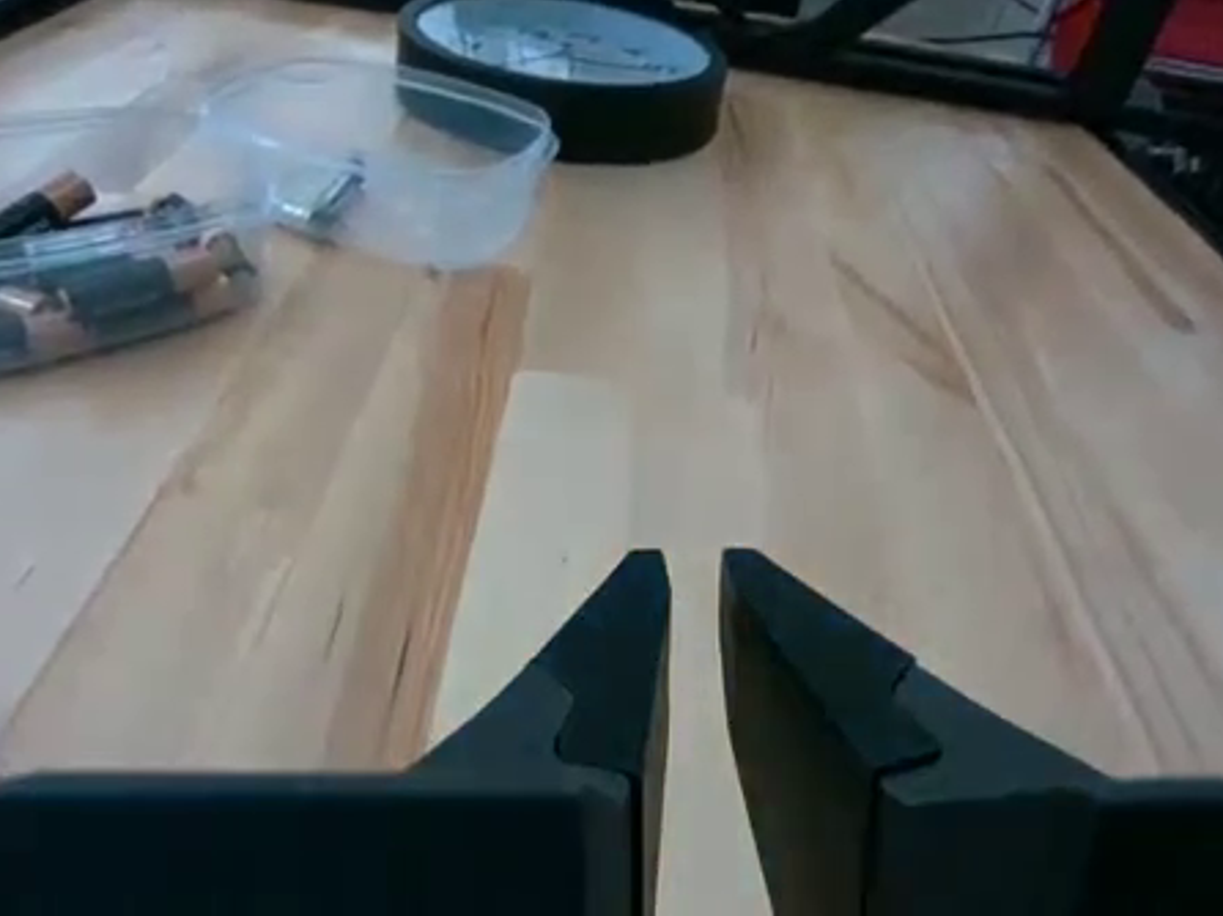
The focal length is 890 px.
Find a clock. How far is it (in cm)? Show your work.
Position in the image: (566, 64)
Endpoints: (399, 48), (718, 105)
Span in the image = sqrt((718 - 399)**2 + (105 - 48)**2) = 324 px
True span ~ 17.9 cm
Depth = focal length * true span / span in the image = 890 * 17.9 / 324 = 49.2 cm
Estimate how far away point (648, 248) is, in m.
0.402
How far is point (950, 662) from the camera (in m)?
0.239
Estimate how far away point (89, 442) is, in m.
0.260
